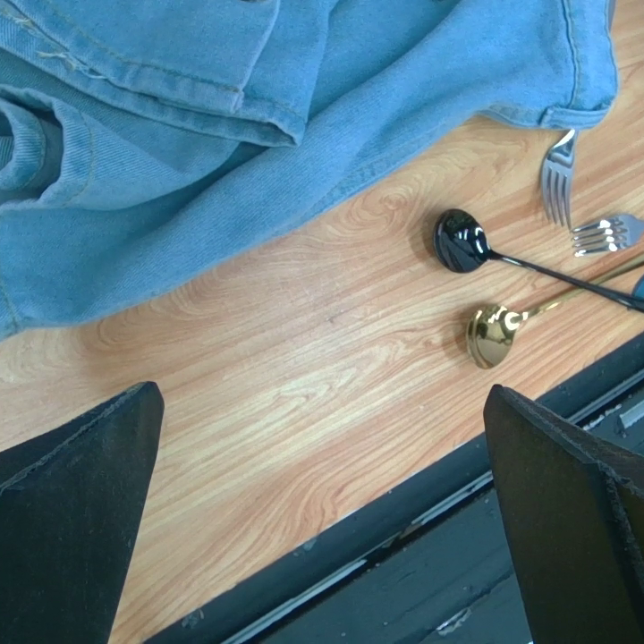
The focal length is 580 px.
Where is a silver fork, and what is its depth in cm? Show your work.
Location: (557, 164)
Edges: (554, 222), (560, 140)
Apparent size = sqrt((560 - 554)**2 + (222 - 140)**2) = 82 px
Real size ~ 5.8 cm
Distance from the camera = focal length * real size / apparent size = 580 * 5.8 / 82 = 41.0 cm
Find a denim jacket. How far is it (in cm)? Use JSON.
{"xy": [180, 122], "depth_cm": 29.3}
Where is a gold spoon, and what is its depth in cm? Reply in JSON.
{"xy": [494, 323], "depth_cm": 37.2}
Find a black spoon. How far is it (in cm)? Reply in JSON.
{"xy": [462, 249], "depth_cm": 35.9}
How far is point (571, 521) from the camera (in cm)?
9.7
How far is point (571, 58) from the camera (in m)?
0.348
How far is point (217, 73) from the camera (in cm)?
28.2
